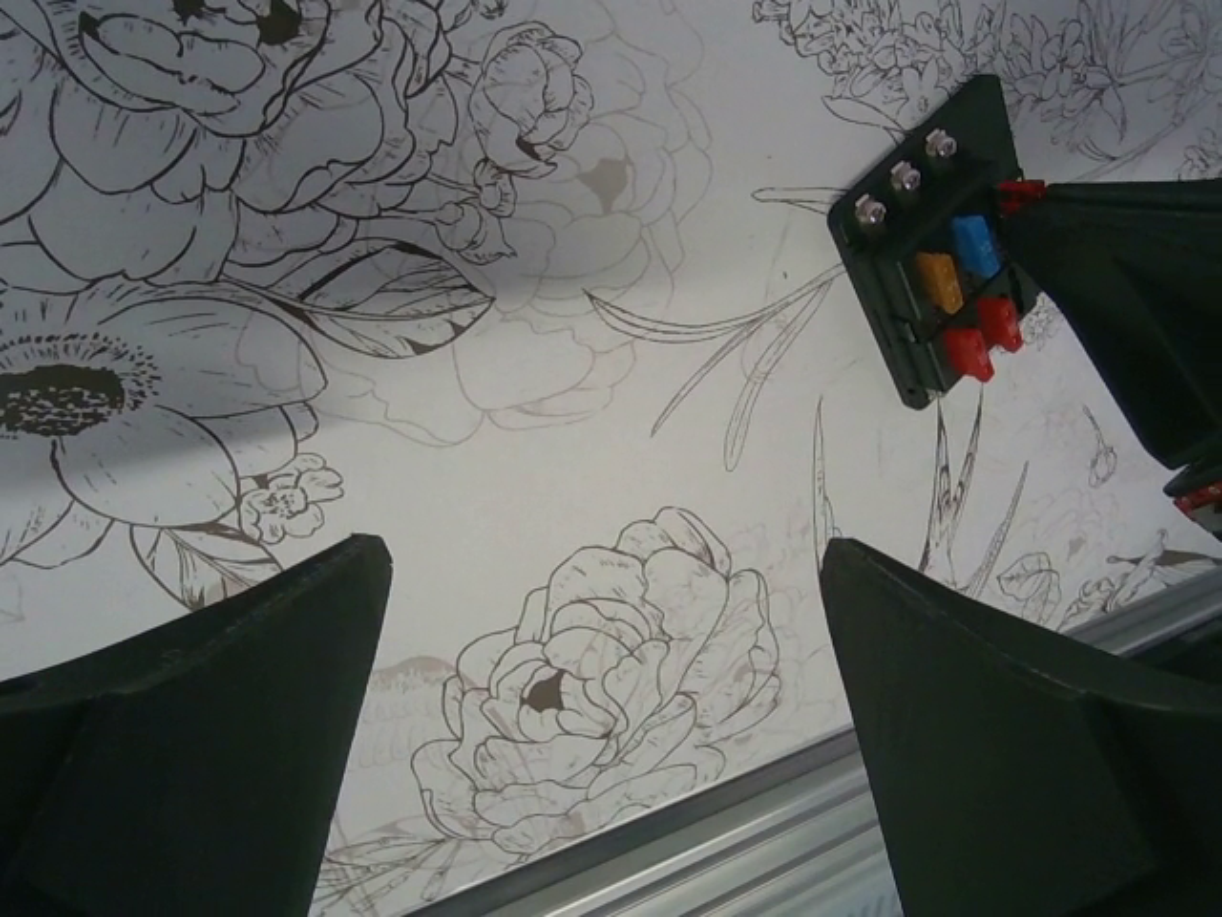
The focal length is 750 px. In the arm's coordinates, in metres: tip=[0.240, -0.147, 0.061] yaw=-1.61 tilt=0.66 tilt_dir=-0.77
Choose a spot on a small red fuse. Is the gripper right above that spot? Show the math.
Small red fuse: pixel (965, 342)
Where the gripper would land: (486, 451)
Offset right in the picture ≈ 0.144 m
Offset up in the picture ≈ 0.019 m
Picture right, in the arm's axes = (cos(yaw), sin(yaw)) = (cos(-1.61), sin(-1.61)) = (-0.039, -0.999)
Picture up, in the arm's axes = (-sin(yaw), cos(yaw)) = (0.999, -0.039)
Move = offset right · picture right + offset up · picture up = 0.144 · (-0.039, -0.999) + 0.019 · (0.999, -0.039) = (0.013, -0.145) m
Goal = tip + move = (0.240, -0.147) + (0.013, -0.145) = (0.253, -0.292) m
Distance to move = √(0.013² + (-0.145)²) = 0.146 m
Lined up (within 0.02 m)? 0.146 ≥ 0.02, so no
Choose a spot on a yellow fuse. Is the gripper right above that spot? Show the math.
Yellow fuse: pixel (940, 277)
Where the gripper would land: (486, 451)
Offset right in the picture ≈ 0.127 m
Offset up in the picture ≈ 0.040 m
Picture right, in the arm's axes = (cos(yaw), sin(yaw)) = (cos(-1.61), sin(-1.61)) = (-0.039, -0.999)
Picture up, in the arm's axes = (-sin(yaw), cos(yaw)) = (0.999, -0.039)
Move = offset right · picture right + offset up · picture up = 0.127 · (-0.039, -0.999) + 0.040 · (0.999, -0.039) = (0.035, -0.128) m
Goal = tip + move = (0.240, -0.147) + (0.035, -0.128) = (0.275, -0.275) m
Distance to move = √(0.035² + (-0.128)²) = 0.133 m
Lined up (within 0.02 m)? 0.133 ≥ 0.02, so no
